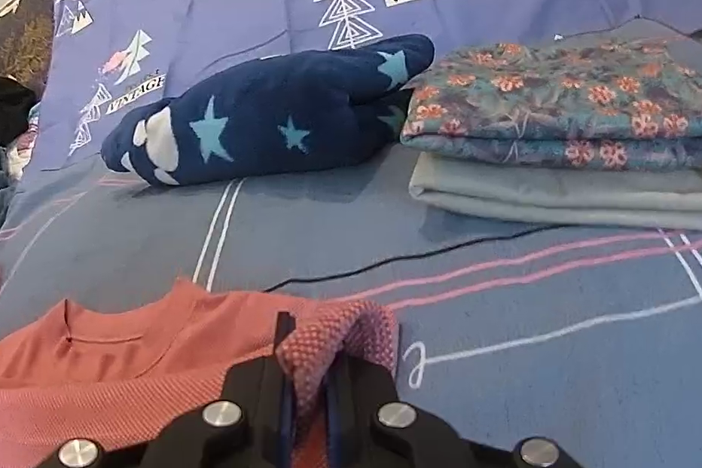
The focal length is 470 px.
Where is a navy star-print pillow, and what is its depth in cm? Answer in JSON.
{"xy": [311, 109], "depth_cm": 33.2}
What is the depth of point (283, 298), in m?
0.267
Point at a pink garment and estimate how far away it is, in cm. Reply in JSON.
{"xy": [5, 399], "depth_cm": 18.4}
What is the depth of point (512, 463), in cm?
6.9
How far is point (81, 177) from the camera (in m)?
0.716
